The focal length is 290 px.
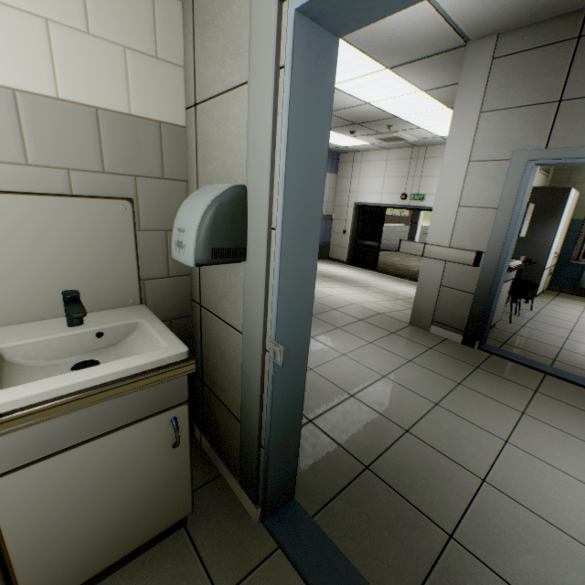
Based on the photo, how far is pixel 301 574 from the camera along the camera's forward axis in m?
1.25

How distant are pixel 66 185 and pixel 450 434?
272 cm

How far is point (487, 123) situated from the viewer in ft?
10.3

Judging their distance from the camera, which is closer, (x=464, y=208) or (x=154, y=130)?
(x=154, y=130)

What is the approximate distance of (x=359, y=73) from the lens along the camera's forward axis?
405cm

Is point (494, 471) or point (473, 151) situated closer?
point (494, 471)

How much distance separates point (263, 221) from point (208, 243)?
8.4 inches

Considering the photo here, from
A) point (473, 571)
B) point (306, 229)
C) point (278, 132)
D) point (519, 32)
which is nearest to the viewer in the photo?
point (278, 132)

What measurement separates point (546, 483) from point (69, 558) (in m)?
2.49

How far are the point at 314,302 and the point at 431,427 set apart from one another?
2.80 metres

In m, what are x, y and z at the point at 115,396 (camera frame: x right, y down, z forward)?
(-0.56, 0.33, 0.93)

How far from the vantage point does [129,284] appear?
4.78ft

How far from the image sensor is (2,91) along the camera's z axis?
40.4 inches

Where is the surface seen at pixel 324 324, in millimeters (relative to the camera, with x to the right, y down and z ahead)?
(433, 433, 3900)

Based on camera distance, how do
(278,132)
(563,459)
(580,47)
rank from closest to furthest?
(278,132) → (563,459) → (580,47)

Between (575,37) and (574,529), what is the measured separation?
12.4ft

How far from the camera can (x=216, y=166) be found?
129 centimetres

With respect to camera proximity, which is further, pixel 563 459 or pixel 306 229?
pixel 563 459

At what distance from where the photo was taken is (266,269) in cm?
109

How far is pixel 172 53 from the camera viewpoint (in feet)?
4.35

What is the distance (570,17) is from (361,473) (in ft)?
13.6

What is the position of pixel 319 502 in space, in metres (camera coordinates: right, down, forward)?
(0.15, 1.14, 1.58)

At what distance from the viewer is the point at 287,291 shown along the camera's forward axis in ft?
3.68
